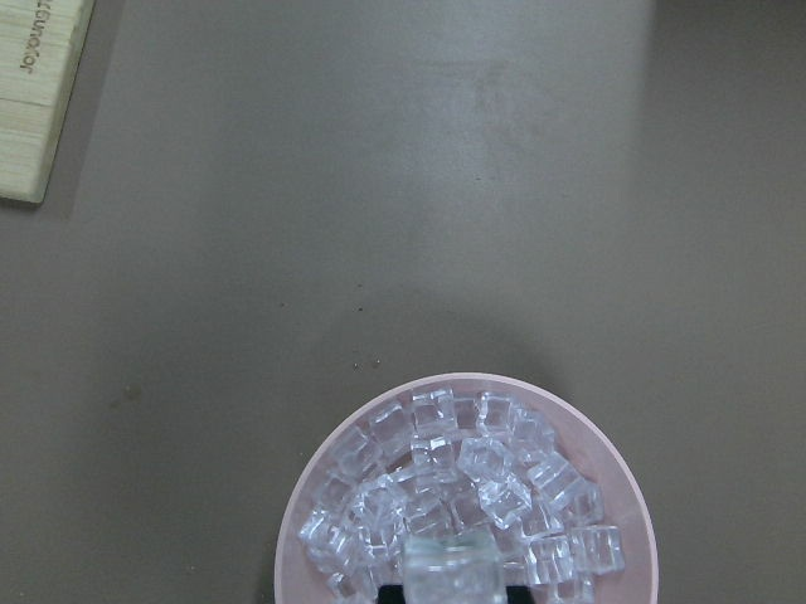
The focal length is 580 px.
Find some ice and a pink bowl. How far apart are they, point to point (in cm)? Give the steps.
Ice: pixel (597, 544), depth: about 33.2 cm
Pink bowl: pixel (588, 449), depth: about 32.6 cm
Gap in the image plane: about 5.6 cm
Depth gap = 33.2 - 32.6 = 0.6 cm
Distance = sqrt(gap in the image plane^2 + depth gap^2) = sqrt(5.6^2 + 0.6^2) = 5.6 cm
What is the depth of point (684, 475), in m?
0.41
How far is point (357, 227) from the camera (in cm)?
41.7
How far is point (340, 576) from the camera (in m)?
0.33
